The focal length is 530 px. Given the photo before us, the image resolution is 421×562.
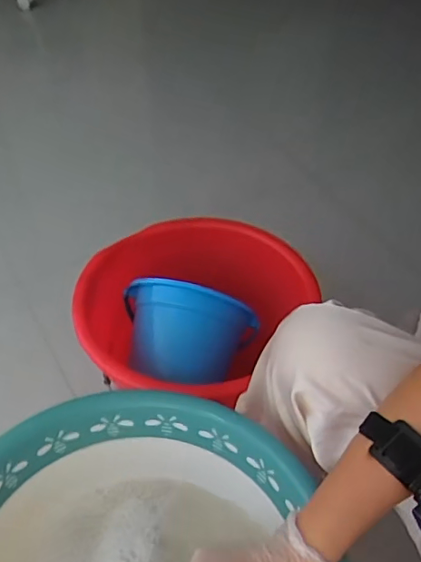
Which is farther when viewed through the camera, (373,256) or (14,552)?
(373,256)

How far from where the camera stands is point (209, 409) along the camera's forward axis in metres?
0.520

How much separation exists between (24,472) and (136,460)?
135mm

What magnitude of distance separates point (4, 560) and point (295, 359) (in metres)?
0.372

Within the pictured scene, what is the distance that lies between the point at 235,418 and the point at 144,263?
39.6cm

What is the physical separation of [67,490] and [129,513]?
0.268 feet

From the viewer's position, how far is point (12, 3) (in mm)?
2214

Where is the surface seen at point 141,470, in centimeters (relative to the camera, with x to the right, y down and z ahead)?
(-8.0, 22.2, 58.1)

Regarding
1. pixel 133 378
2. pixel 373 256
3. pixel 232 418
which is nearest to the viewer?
pixel 232 418

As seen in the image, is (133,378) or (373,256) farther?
(373,256)

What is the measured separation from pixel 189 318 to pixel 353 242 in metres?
1.044

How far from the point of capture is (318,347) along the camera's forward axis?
1.557ft

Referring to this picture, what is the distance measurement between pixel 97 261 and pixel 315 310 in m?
0.408

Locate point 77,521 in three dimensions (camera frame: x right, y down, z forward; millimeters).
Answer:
(-148, 268, 545)

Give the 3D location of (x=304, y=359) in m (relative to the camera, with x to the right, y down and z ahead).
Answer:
(0.085, 0.074, 0.474)

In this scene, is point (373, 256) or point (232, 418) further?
point (373, 256)

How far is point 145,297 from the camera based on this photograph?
0.795 metres

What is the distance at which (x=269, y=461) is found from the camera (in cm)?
48.7

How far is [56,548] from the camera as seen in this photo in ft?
1.721

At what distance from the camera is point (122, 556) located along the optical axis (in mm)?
507

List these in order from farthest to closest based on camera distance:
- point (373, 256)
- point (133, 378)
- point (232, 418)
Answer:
point (373, 256), point (133, 378), point (232, 418)

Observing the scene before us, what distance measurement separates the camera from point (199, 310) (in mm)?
758

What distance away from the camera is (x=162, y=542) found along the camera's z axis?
0.516 meters
